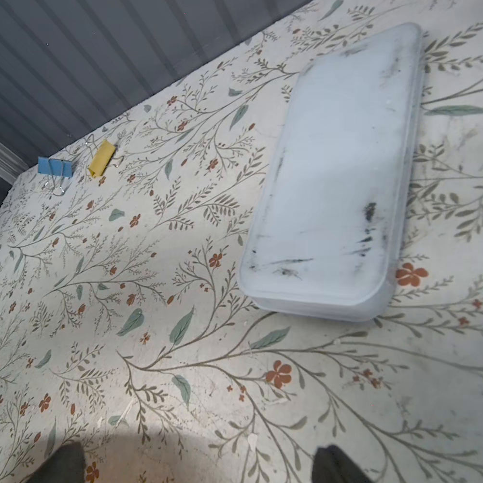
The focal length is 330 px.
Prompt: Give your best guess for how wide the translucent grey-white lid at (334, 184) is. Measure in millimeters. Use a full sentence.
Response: To fit around the translucent grey-white lid at (334, 184), the fingers should spread 90mm.

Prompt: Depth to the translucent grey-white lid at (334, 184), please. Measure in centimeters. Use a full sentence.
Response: Relative to the camera, the translucent grey-white lid at (334, 184) sits at a depth of 19.7cm.

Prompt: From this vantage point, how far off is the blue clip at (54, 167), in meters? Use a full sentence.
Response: Measured from the camera, the blue clip at (54, 167) is 0.536m away.

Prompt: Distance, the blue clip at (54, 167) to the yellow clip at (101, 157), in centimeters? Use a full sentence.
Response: The actual distance between the blue clip at (54, 167) and the yellow clip at (101, 157) is close to 10.8cm.

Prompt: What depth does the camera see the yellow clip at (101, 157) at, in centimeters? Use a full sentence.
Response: The camera is separated from the yellow clip at (101, 157) by 48.2cm.

